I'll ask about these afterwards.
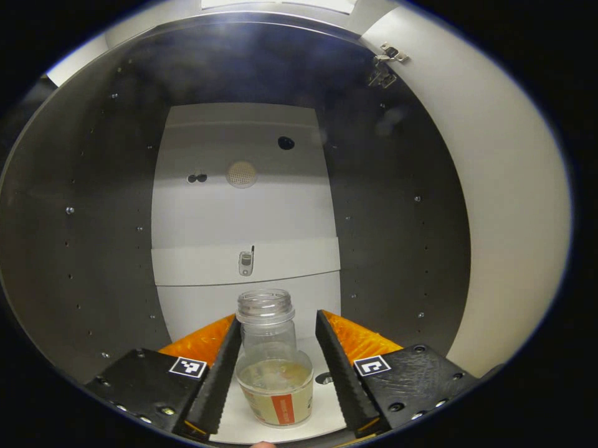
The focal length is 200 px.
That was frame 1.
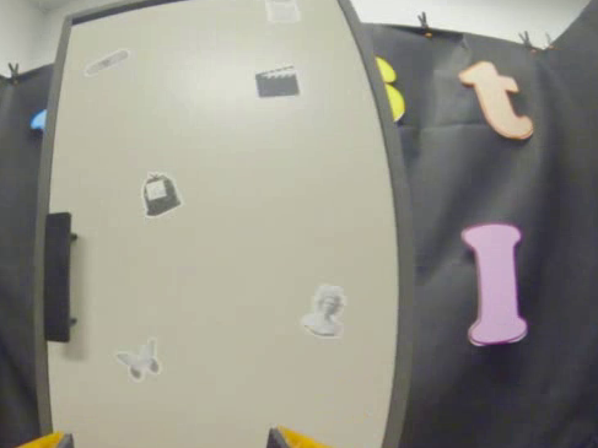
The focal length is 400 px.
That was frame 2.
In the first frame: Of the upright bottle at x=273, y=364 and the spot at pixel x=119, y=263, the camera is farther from the spot at pixel x=119, y=263.
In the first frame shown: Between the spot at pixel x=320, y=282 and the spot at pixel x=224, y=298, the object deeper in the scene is the spot at pixel x=320, y=282.
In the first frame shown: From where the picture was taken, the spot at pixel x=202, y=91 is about 0.30 m away.
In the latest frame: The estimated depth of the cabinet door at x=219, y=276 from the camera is 0.33 m.
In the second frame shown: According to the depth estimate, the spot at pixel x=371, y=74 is 0.36 m from the camera.
